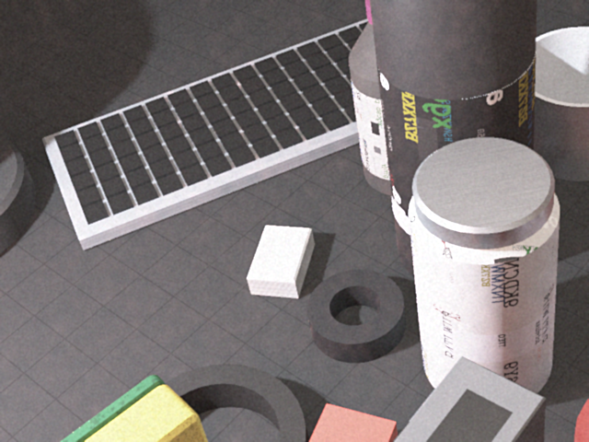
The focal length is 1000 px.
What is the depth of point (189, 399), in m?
0.585
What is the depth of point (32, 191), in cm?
75.0
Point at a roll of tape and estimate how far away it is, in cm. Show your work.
Location: (364, 335)
Edges: (309, 321), (404, 311)
Size in the image = √((404 - 309)² + (321 - 311)²) = 96 px
Physical size ≈ 5.8 cm
Distance from the camera = focal length · physical size / size in the image = 1000 · 5.8 / 96 = 60.4 cm
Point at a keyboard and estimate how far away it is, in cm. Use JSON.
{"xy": [207, 138], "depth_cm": 75.6}
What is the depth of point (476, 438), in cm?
36.1
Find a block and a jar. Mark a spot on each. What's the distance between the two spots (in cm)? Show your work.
Block: at (281, 261), depth ≈ 65.1 cm
Jar: at (486, 259), depth ≈ 47.7 cm
Offset in the image plane ≈ 10.1 cm
Depth offset = 65.1 - 47.7 = 17.4 cm
Straight-line distance = √(offset in the image plane² + depth offset²) = √(10.1² + 17.4²) = 20.1 cm
